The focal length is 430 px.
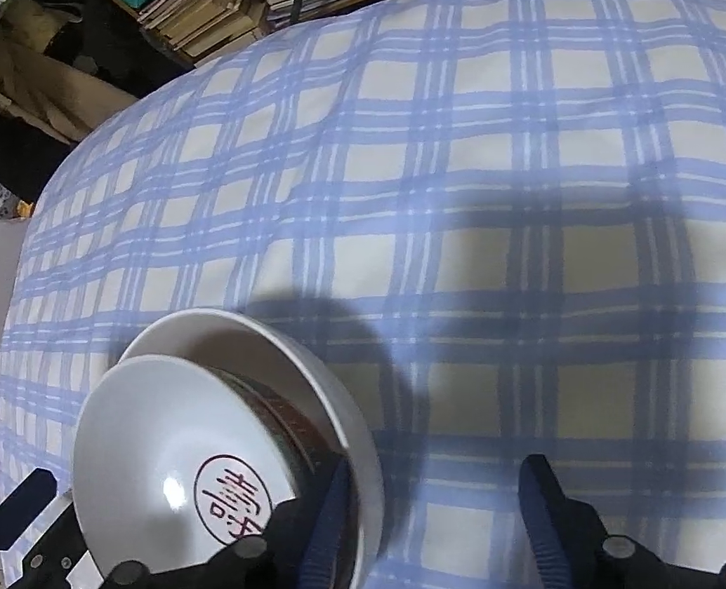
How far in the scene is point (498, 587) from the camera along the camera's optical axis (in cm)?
13.0

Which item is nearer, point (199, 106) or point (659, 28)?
point (659, 28)

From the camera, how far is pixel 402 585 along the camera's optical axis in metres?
0.147

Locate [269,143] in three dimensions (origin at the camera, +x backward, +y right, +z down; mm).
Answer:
(-251, -59, -93)

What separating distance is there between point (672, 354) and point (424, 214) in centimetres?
11.6

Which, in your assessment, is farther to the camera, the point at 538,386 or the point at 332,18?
the point at 332,18

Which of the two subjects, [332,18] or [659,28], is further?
[332,18]

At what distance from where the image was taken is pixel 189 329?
0.157 meters

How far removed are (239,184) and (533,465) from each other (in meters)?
0.224

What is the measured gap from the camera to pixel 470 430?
15.2cm

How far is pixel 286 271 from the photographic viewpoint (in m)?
0.209

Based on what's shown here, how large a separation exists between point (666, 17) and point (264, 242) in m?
0.260

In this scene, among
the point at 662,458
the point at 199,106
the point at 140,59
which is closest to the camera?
the point at 662,458

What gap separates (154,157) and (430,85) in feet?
0.726

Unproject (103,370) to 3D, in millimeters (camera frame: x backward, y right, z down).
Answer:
(-260, -183, 45)

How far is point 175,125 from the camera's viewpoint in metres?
0.306

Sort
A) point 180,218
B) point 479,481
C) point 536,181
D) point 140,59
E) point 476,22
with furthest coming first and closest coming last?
point 140,59 > point 180,218 > point 476,22 > point 536,181 > point 479,481

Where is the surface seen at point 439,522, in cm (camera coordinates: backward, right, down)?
(-14.8, 2.7, 8.8)

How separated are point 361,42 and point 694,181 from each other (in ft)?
0.678

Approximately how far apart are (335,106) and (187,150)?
0.409ft

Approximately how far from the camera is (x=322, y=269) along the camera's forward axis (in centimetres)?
19.9

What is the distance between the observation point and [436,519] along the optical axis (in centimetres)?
14.9

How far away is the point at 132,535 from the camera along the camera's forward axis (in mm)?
148
